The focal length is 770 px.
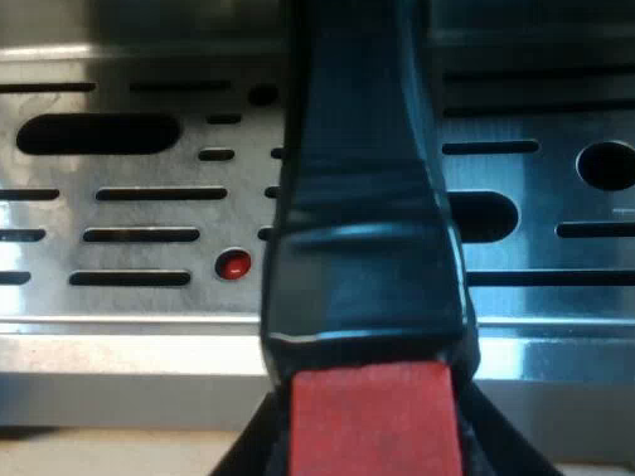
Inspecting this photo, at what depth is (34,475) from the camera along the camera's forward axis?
26.4cm

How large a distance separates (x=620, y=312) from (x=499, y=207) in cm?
4.9

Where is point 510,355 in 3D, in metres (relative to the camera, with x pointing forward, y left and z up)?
(0.204, -0.052, -0.032)

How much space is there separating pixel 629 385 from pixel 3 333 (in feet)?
0.584

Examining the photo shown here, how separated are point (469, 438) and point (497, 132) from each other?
17.6cm

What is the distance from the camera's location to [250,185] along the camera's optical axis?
250mm

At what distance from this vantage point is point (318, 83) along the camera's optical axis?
111 mm

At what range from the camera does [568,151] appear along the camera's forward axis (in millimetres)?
237

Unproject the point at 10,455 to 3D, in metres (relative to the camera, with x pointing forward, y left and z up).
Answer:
(0.270, 0.105, -0.075)

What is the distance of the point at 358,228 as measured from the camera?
0.318 feet

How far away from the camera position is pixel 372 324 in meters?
0.089

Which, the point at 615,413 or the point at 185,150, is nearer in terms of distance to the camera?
the point at 615,413

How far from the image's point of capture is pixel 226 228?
0.793 feet

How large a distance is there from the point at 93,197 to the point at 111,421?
73 millimetres

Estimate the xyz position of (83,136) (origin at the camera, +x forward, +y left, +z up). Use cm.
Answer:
(27.6, 8.1, 3.5)

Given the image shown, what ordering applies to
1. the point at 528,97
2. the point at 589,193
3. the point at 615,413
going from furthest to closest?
the point at 528,97 → the point at 589,193 → the point at 615,413

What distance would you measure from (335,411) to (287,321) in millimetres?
12

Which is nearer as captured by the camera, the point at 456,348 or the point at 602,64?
the point at 456,348

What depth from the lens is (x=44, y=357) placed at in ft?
0.755

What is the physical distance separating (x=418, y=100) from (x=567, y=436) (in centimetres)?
14.6

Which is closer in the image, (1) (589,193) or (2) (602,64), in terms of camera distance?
(1) (589,193)

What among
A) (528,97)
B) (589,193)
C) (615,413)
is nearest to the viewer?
(615,413)

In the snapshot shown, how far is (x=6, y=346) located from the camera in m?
0.232
